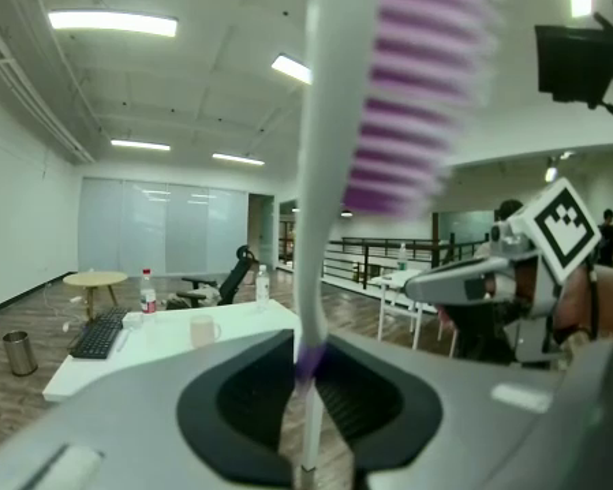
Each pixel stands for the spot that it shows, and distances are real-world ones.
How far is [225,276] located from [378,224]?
4.281 meters

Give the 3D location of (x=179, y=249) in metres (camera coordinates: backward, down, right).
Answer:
(-4.618, 0.132, -3.161)

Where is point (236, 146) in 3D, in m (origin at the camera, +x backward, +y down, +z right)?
(-5.153, -2.731, -1.926)

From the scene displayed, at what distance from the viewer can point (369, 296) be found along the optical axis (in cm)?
366.5

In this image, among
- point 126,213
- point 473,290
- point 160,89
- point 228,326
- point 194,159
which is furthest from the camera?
point 194,159

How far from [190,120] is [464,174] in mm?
7311

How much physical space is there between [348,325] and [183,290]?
119.64 inches

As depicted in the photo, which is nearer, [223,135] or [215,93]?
[215,93]

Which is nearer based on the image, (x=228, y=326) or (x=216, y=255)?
(x=228, y=326)

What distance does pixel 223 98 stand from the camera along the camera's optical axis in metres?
3.215

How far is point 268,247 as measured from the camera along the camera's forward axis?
18.642 feet

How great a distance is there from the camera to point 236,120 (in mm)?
4041

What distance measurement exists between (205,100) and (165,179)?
2258 mm

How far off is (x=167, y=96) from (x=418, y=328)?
511.3cm

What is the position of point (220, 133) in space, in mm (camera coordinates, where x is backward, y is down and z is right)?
(-4115, -2577, -1973)

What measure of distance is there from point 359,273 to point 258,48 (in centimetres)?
442.6

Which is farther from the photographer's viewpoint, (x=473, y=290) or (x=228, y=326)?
(x=228, y=326)

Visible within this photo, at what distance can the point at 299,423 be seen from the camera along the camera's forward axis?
107.0 centimetres

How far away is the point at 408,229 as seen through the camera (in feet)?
18.572

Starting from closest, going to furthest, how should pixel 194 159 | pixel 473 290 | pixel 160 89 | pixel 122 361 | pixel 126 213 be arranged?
pixel 473 290, pixel 122 361, pixel 160 89, pixel 126 213, pixel 194 159

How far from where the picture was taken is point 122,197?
3.714 meters

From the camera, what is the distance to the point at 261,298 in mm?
982

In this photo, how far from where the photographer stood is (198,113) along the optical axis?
357.5 centimetres
